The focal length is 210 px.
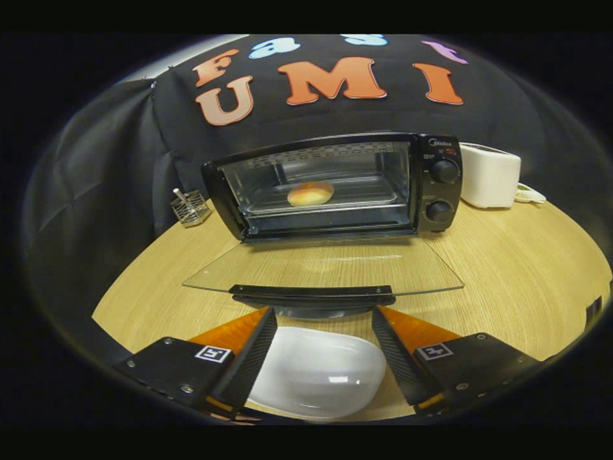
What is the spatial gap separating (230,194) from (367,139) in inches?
9.43

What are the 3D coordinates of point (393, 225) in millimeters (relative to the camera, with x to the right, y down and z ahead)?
(131, -9, 296)

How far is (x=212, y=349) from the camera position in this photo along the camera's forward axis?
0.077 meters

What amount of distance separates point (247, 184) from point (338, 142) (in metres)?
0.207

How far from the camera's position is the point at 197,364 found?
6.2 cm

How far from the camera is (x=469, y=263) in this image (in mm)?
222

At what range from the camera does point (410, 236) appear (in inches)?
11.36

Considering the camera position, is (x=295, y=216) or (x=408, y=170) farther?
(x=295, y=216)

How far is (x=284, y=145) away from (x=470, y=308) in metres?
0.333

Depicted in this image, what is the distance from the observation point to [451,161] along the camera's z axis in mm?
198

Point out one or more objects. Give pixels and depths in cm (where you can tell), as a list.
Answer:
- white boxy appliance (490,176): 26.6 cm
- round golden bun (310,193): 33.1 cm
- empty white oval dish (318,370)
- metal tray (364,195)

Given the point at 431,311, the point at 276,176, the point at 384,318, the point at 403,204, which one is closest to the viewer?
the point at 384,318

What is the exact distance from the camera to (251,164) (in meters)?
0.302

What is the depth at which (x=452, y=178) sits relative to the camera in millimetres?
205

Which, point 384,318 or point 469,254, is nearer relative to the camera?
point 384,318

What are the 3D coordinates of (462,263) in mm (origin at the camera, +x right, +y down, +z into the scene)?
(215, 51, 228)

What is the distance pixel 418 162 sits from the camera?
0.729 ft

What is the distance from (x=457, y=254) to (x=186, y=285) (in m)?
0.474
